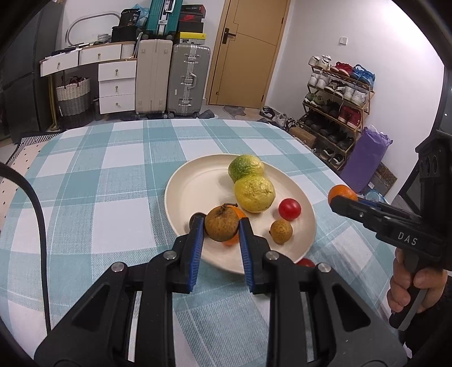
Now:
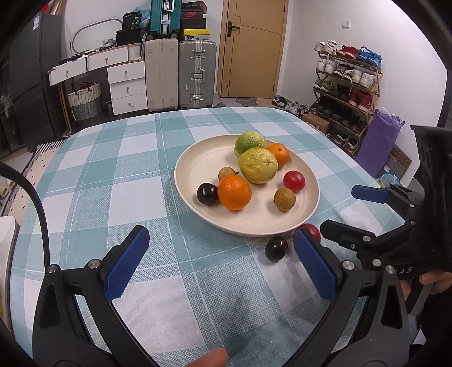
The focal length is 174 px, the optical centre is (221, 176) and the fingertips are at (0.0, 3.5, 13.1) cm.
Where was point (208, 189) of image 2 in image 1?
[202, 219]
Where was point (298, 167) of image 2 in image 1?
[293, 193]
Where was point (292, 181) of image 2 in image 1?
[288, 209]
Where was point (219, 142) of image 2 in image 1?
[212, 162]
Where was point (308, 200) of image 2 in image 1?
[303, 230]
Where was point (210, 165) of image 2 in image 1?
[203, 187]
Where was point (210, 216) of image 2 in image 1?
[204, 250]
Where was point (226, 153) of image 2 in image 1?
[220, 174]
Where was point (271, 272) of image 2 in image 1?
[267, 307]
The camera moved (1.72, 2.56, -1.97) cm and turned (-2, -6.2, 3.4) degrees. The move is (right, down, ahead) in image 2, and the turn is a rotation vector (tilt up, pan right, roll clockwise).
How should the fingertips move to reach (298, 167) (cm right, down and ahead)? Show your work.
Match in image 1: (293, 193)
Lens distortion: small
Corrected for the turn = (293, 193) rotated by (2, 6.2, -3.4) degrees = (317, 183)
Shift in x = 317 − 298 = 19 px
Pixels from centre = 317 − 221 = 96 px
Depth = (focal length × move right − pixels from centre × move ahead) / shift = (174 × 1.72 − 96 × (-1.97)) / 19 = (299.28 − (-189.12)) / 19 = 488.4 / 19 = 25.7 cm
Right of the camera ≈ 12.2 cm
Down from the camera ≈ -1.5 cm
Offset = (right, down, depth) − fingertips = (12.2, -1.5, 25.7) − (0.0, 3.5, 13.1) = (12.2, -5.0, 12.6) cm
Is that point where the fingertips would close? no
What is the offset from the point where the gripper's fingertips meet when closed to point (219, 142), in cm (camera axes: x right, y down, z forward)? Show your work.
Match in image 1: (212, 162)
Lens distortion: small
Corrected for the turn = (212, 162) rotated by (2, 6.2, -3.4) degrees = (230, 156)
Shift in y = 156 − 142 = 14 px
Pixels from centre = 156 − 176 = -20 px
Depth = (focal length × move down − pixels from centre × move ahead) / shift = (174 × 2.56 − (-20) × (-1.97)) / 14 = (445.44 − 39.4) / 14 = 406.04 / 14 = 29.0 cm
Right of the camera = (x − centre x) × depth / focal length = (219 − 221) × 29.0 / 174 = -0.3 cm
Down from the camera = (y − centre y) × depth / focal length = (142 − 176) × 29.0 / 174 = -5.7 cm
Offset = (right, down, depth) − fingertips = (-0.3, -5.7, 29.0) − (0.0, 3.5, 13.1) = (-0.3, -9.2, 15.9) cm
Is that point where the fingertips would close? no
